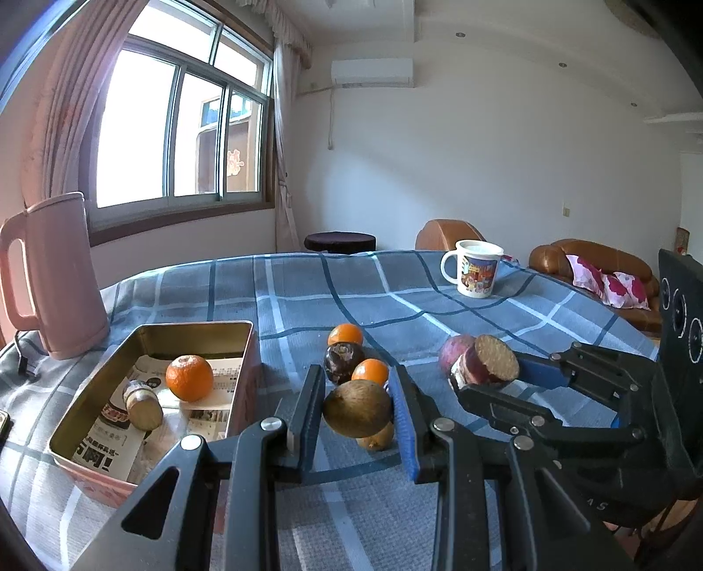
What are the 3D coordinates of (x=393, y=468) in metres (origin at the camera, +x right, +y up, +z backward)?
(0.027, -0.115, -0.162)

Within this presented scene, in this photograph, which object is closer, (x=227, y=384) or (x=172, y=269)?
(x=227, y=384)

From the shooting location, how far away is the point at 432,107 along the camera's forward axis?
2.019 meters

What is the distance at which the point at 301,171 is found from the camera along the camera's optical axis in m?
2.481

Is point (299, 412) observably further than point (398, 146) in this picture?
No

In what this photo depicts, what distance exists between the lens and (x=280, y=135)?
201.9 cm

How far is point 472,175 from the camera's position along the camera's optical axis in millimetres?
2210

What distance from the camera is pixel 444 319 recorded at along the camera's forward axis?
1.276 ft

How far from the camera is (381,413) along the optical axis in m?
0.102

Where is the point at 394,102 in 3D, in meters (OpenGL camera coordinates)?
(0.389, 1.933, -2.067)

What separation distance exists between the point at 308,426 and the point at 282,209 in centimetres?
256.6

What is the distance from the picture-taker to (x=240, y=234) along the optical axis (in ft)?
6.221

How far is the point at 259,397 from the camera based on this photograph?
22.4 cm

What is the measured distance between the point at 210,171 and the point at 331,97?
4.910 feet

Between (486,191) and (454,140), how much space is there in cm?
58.8

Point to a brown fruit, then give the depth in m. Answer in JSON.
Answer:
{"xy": [358, 409], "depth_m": 0.100}

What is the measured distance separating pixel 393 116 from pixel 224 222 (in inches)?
72.20

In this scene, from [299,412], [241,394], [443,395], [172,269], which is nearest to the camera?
[299,412]
